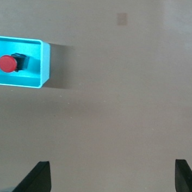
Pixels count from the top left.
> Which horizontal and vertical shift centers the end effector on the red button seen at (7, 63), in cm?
Left by 25.1 centimetres, up by 8.4 centimetres
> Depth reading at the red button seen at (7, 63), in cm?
Roughly 45.5 centimetres
